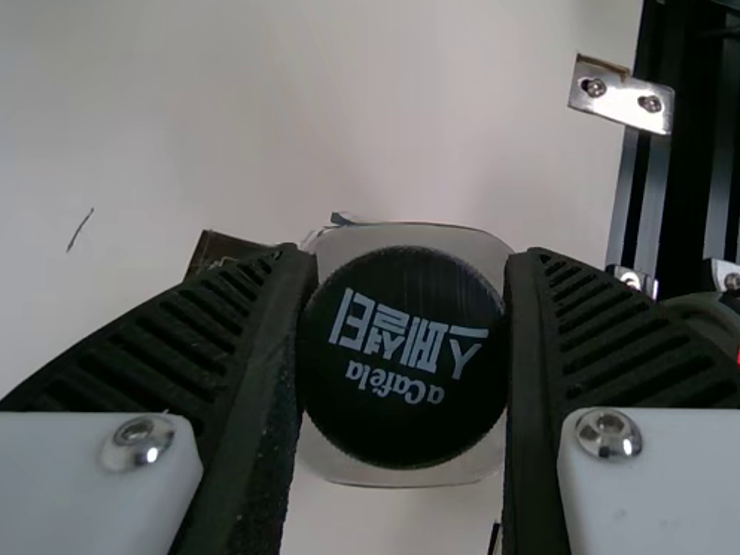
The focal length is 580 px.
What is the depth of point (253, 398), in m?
0.082
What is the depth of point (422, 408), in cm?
10.3
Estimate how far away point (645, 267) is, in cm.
34.6
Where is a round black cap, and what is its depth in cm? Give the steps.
Location: (402, 337)
Opposite edges: (402, 247), (402, 467)
Apparent size = 467 - 247 = 220 px
Real size: about 3.9 cm
Distance = focal length * real size / apparent size = 580 * 3.9 / 220 = 10.3 cm
